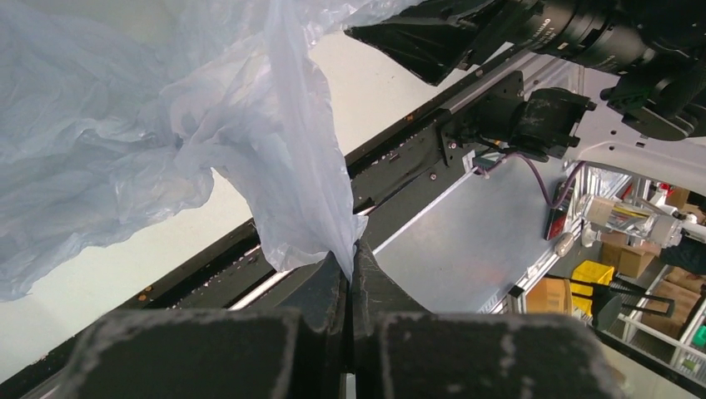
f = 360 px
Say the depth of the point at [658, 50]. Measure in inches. Approximately 8.7 inches.
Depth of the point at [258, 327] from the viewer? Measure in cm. Approximately 3.2 centimetres.
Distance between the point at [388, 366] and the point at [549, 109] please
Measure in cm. Approximately 50.2 centimetres.
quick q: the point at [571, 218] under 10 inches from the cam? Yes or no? No.
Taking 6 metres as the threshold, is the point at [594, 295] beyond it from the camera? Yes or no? No.
